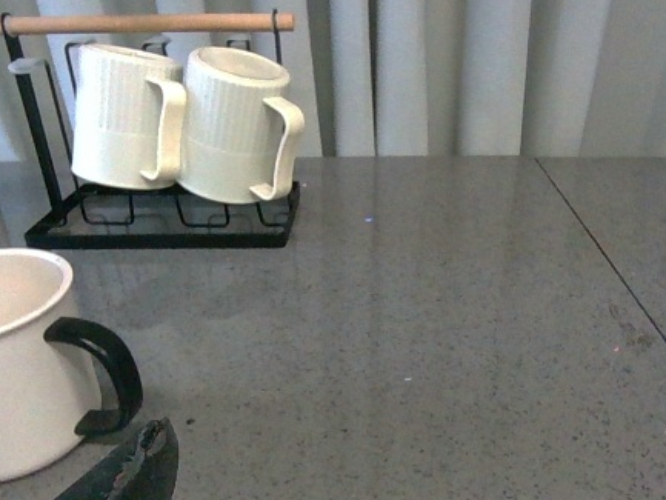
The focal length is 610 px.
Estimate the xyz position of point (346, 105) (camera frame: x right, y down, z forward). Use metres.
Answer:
(0.017, -0.168, 0.731)

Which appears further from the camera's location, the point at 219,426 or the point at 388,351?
the point at 388,351

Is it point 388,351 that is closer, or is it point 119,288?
point 388,351

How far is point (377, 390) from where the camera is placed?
348mm

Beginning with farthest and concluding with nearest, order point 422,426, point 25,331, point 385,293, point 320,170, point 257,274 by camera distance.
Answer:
point 320,170, point 257,274, point 385,293, point 422,426, point 25,331

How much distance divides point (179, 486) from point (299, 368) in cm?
10.5

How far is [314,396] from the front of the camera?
346 mm

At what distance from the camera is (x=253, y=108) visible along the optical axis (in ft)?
1.46

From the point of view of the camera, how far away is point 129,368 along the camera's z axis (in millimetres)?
286

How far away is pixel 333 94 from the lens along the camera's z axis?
0.74m

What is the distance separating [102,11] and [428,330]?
0.53m

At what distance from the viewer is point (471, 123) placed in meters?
0.73

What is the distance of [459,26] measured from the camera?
27.62 inches

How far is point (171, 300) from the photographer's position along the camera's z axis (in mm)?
447

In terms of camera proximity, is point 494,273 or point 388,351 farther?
point 494,273

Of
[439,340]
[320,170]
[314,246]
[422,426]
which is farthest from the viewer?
[320,170]

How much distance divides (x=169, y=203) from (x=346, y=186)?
0.592 feet

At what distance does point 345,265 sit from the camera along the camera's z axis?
489 millimetres

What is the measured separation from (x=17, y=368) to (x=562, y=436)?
266 millimetres

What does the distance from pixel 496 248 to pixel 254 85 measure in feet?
0.76

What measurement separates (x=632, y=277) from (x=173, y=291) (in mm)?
347

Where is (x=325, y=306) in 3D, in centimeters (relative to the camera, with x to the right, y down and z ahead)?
(-0.5, 4.1, 43.3)

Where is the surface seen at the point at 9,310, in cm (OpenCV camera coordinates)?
(-17.4, 3.3, 33.4)
